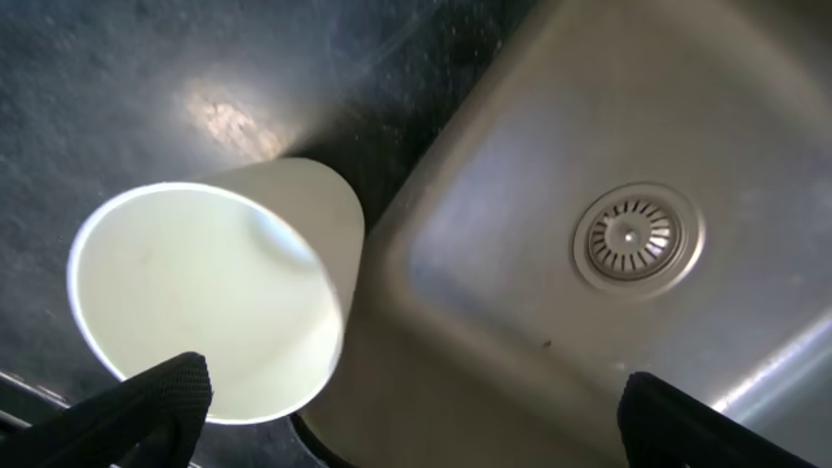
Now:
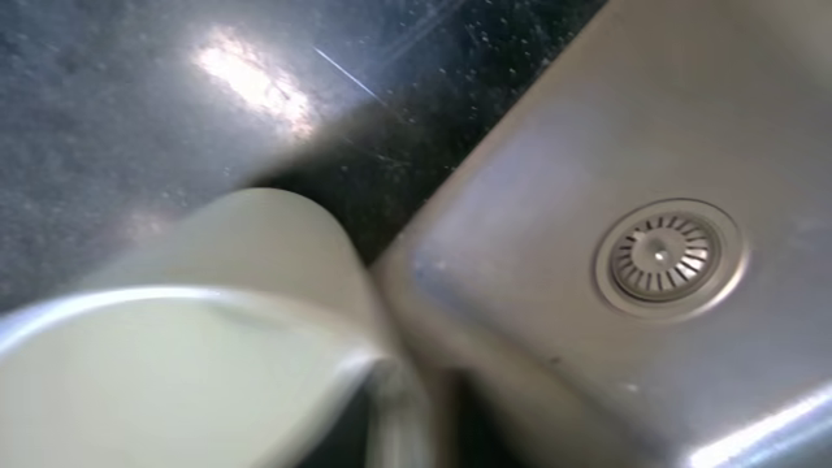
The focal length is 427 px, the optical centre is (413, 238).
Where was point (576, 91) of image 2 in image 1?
[523, 65]
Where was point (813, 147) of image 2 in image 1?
[696, 94]
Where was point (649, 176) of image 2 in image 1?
[584, 124]
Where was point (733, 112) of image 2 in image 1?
[636, 72]
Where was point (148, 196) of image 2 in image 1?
[201, 175]
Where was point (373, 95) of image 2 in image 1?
[376, 79]
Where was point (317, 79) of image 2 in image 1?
[334, 70]
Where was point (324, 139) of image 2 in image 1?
[339, 117]
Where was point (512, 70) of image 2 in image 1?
[476, 52]
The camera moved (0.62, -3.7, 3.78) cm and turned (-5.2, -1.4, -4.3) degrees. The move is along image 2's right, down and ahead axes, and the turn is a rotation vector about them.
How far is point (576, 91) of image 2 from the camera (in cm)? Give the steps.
In image 1: (523, 65)
Lens distortion: small
With the camera's turn undone = (523, 65) rotated by (5.2, 1.4, 4.3) degrees = (554, 26)
Parallax in y = 26 - 91 = -65 px
Pixels from centre = 26 - 238 = -212 px
Depth = (focal length · move down - pixels from centre · move ahead) / parallax = (427 · (-3.7) - (-212) · 3.78) / (-65) = (-1579.9 - (-801.36)) / (-65) = -778.54 / (-65) = 12.0 cm
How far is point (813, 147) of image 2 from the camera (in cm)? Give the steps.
In image 1: (696, 94)
Lens distortion: small
With the camera's turn undone = (696, 94) rotated by (5.2, 1.4, 4.3) degrees = (733, 70)
Parallax in x = 733 - 813 = -80 px
Pixels from centre = 733 - 413 = 320 px
Depth = (focal length · move right - pixels from centre · move ahead) / parallax = (427 · 0.62 - 320 · 3.78) / (-80) = (264.74 - 1209.6) / (-80) = -944.86 / (-80) = 11.8 cm
